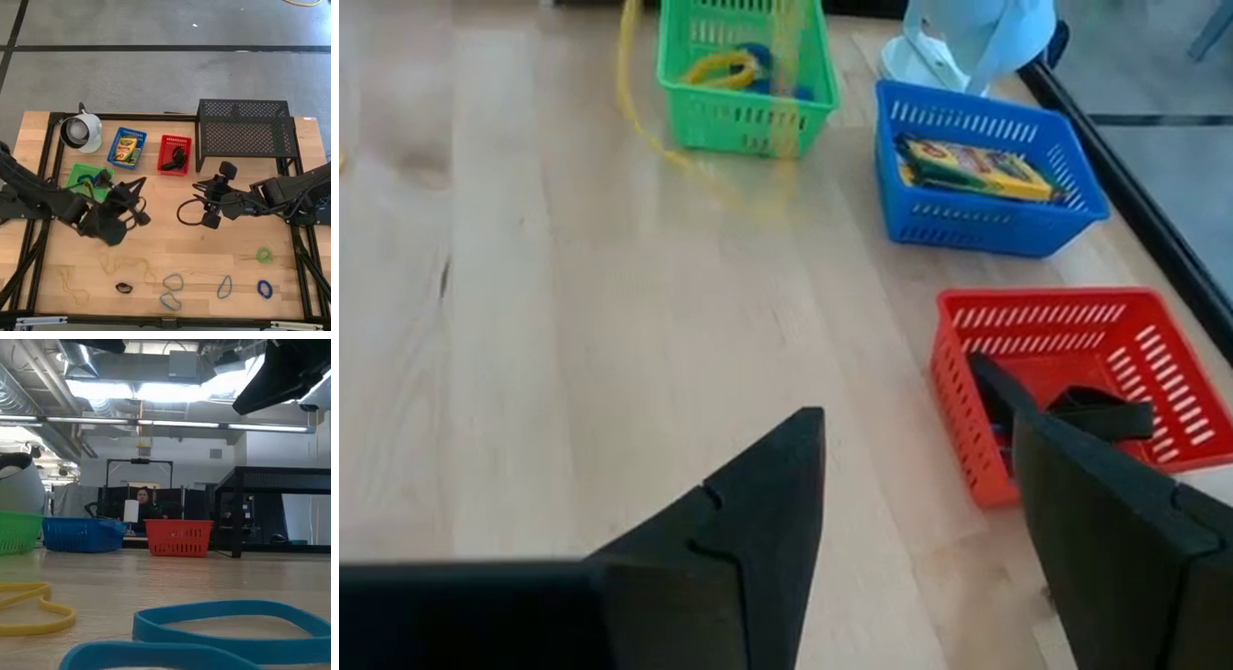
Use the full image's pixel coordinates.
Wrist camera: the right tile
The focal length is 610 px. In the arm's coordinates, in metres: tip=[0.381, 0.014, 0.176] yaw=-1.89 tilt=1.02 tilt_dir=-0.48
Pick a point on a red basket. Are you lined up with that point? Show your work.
Red basket: pixel (1097, 382)
Where the gripper would land if it went straight down: (786, 637)
Offset right in the picture ≈ 0.187 m
Offset up in the picture ≈ 0.157 m
Picture right, in the arm's axes = (cos(yaw), sin(yaw)) = (cos(-1.89), sin(-1.89)) = (-0.314, -0.949)
Picture up, in the arm's axes = (-sin(yaw), cos(yaw)) = (0.949, -0.314)
Move = offset right · picture right + offset up · picture up = 0.187 · (-0.314, -0.949) + 0.157 · (0.949, -0.314) = (0.090, -0.227) m
New position = tip + move = (0.381, 0.014) + (0.090, -0.227) = (0.471, -0.213) m
Distance to move = √(0.090² + (-0.227)²) = 0.244 m
Lined up (within 0.02 m)? 0.244 ≥ 0.02, so no
